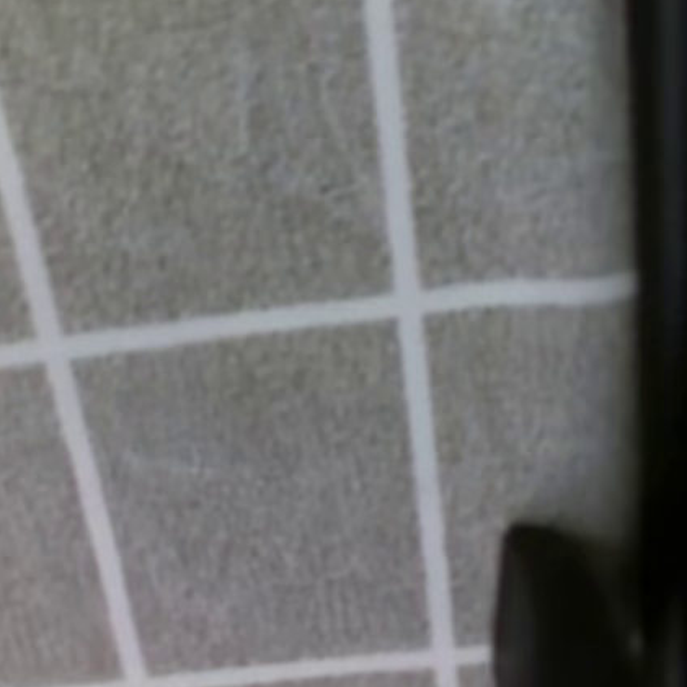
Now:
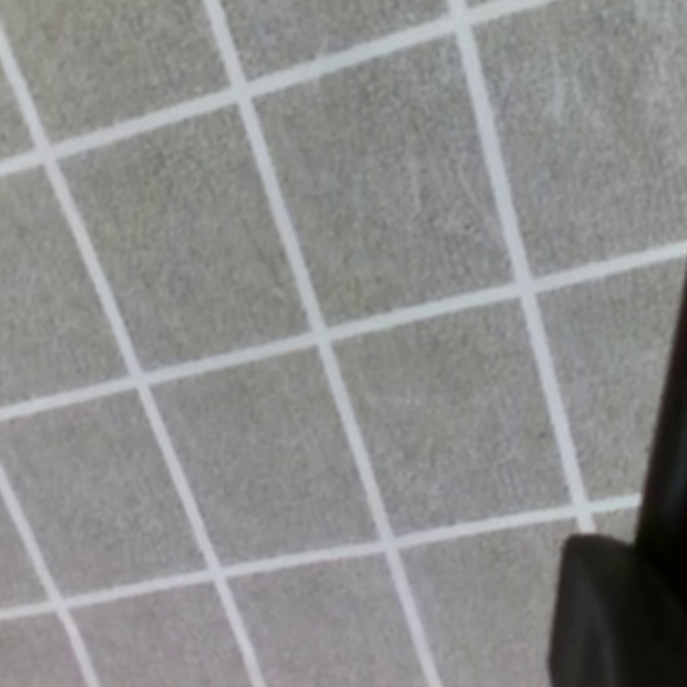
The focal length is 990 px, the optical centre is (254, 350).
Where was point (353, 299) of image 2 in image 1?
[114, 290]
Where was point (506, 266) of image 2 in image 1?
[382, 265]
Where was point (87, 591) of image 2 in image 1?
out of view
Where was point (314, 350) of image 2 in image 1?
[38, 370]
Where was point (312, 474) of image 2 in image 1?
[20, 573]
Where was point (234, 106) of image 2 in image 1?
out of view
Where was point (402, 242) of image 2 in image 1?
[209, 200]
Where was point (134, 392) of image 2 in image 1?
out of view
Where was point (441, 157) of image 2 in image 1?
[295, 54]
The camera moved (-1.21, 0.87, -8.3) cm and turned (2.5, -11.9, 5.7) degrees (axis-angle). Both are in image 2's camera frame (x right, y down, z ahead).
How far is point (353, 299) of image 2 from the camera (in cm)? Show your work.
Same point in image 1: (114, 290)
Lens distortion: small
Without the rotation = (114, 290) rotated by (-2.5, 11.9, -5.7) degrees = (317, 338)
Shift in y = 338 - 299 = 39 px
Pixels from centre = 338 - 350 = -12 px
Depth = (focal length * move down - pixels from centre * move ahead) / shift = (990 * 0.87 - (-12) * (-8.3)) / 39 = (861.3 - 99.6) / 39 = 761.7 / 39 = 19.5 cm
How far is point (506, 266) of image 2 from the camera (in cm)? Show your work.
Same point in image 1: (382, 265)
Lens distortion: small
Without the rotation = (382, 265) rotated by (-2.5, 11.9, -5.7) degrees = (591, 282)
Shift in x = 591 - 506 = 85 px
Pixels from centre = 591 - 254 = 337 px
Depth = (focal length * move right - pixels from centre * move ahead) / shift = (990 * (-1.21) - 337 * (-8.3)) / 85 = (-1197.9 - (-2797.1)) / 85 = 1599.2 / 85 = 18.8 cm
